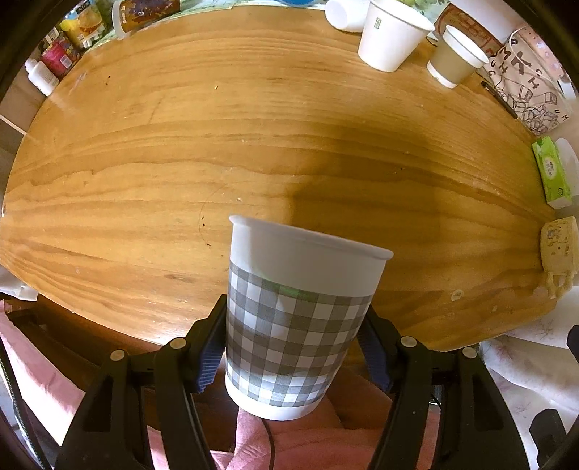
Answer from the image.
Question: depth from camera for the grey-and-white check sleeve seen at (293, 325)
A rough figure will do.
Answer: 7 cm

Question: I'd like to know how much farther the surface at (176, 321) is than the surface at (307, 357) from where the camera is. A rough figure will do.
Answer: 7 cm

Question: distance from camera to the surface at (160, 122)? A rough figure will do.
Answer: 15 cm

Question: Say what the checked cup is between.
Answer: The black gripper's fingers.

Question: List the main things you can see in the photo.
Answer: A wooden table, several cups, a patterned bag, a green and white packet, some bottles and containers, and a black gripper.

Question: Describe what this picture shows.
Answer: A black gripper holds a white cup with a grey checked pattern at the edge of a wooden table, with more cups and assorted items around the table's far edges.

